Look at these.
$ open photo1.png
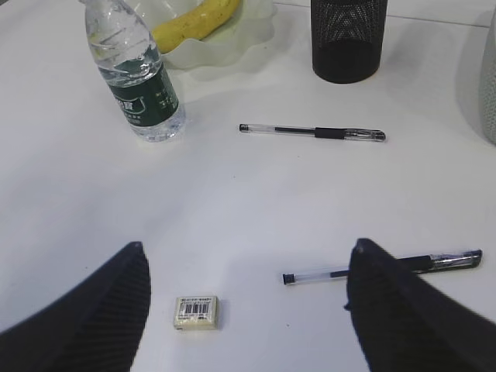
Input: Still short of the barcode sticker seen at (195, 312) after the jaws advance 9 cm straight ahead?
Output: Yes.
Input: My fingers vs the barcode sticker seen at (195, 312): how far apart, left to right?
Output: Left: 3.6 cm.
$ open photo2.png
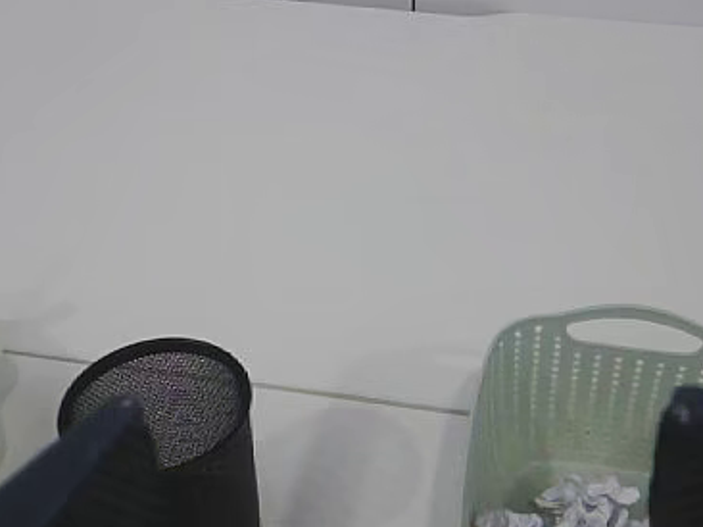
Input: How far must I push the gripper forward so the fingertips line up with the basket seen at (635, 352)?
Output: Approximately 31.5 cm.
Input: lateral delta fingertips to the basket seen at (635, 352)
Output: Right: 12.8 cm.
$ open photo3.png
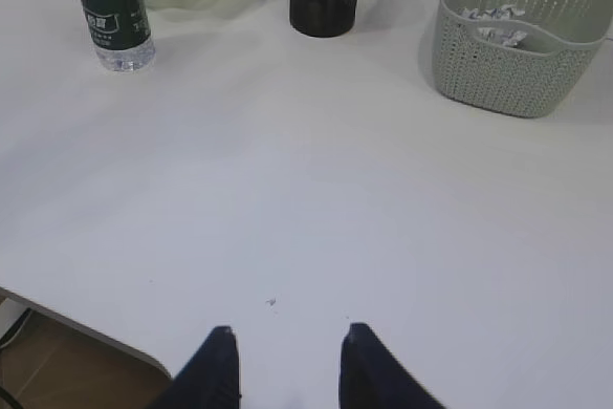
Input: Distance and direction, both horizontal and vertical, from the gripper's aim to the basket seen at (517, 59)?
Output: Right: 21.3 cm, then up: 2.2 cm.
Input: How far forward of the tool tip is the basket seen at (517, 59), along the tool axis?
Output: Approximately 37.9 cm.
